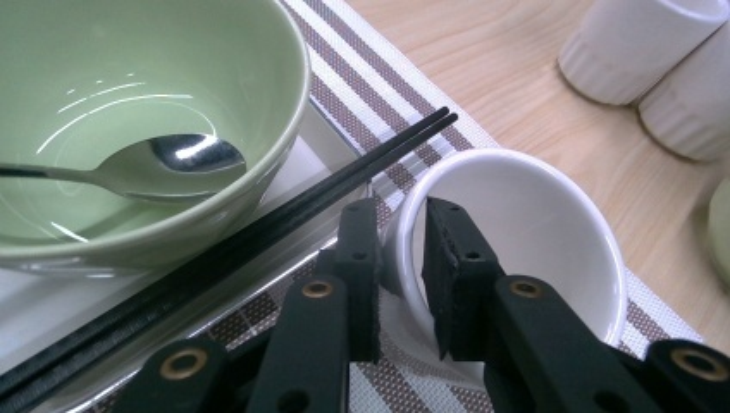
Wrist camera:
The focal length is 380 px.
the spot at (686,248) depth from viewpoint (centimeters) ... 20.6
the spot at (117,355) camera range (centimeters) ... 12.6
the spot at (555,145) depth (centimeters) ... 22.5
the spot at (222,236) distance from the spot at (117,355) (centimeters) ... 5.6
estimated 3D distance, the spot at (555,145) to the spot at (360,219) (centimeters) ... 17.9
